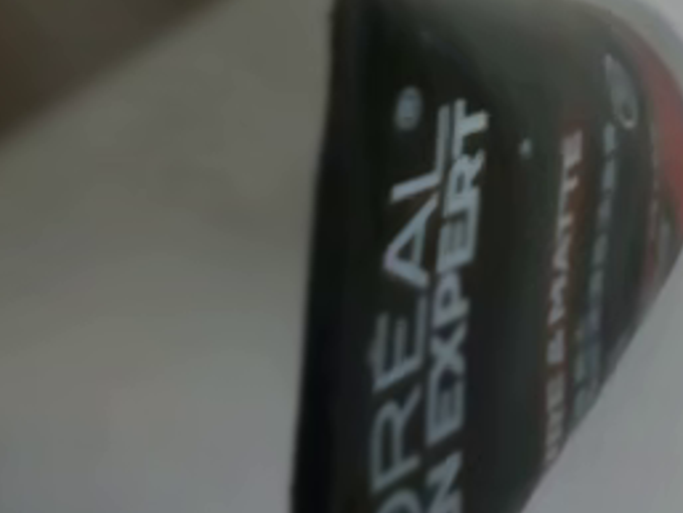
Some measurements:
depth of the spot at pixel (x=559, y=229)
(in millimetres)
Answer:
~168 mm
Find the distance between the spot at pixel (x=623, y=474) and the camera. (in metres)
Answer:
~0.262 m
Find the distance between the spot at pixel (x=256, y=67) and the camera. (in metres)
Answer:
~0.262 m
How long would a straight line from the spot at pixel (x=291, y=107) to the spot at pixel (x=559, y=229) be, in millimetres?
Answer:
~102 mm
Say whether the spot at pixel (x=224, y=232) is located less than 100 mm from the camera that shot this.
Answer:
no
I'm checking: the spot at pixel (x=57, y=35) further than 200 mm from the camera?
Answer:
yes
